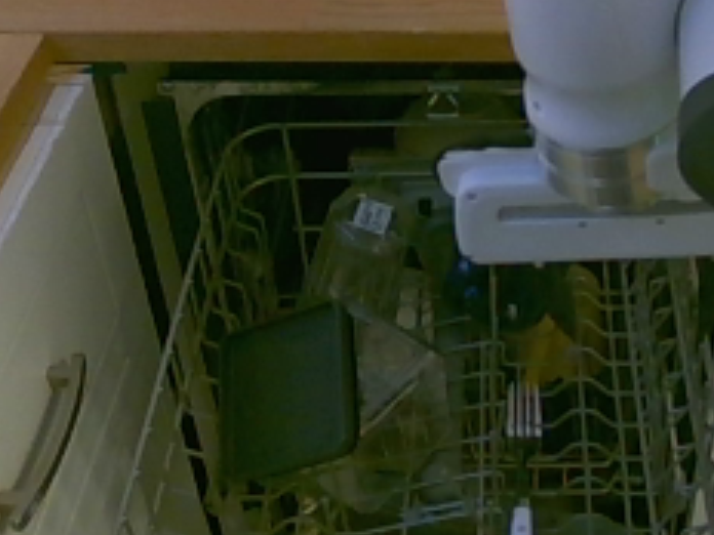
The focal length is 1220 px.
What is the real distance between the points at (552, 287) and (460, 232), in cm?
7.8
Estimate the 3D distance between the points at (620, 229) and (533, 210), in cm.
5.1
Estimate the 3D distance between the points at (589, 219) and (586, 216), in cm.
0.3
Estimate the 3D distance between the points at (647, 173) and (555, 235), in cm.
9.8
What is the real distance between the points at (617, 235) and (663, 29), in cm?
16.4
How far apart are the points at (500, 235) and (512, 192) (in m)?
0.040
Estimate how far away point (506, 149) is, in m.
0.681
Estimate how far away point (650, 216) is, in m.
0.691
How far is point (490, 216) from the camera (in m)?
0.706
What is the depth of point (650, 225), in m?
0.695
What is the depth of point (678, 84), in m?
0.619
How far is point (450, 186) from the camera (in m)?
0.712
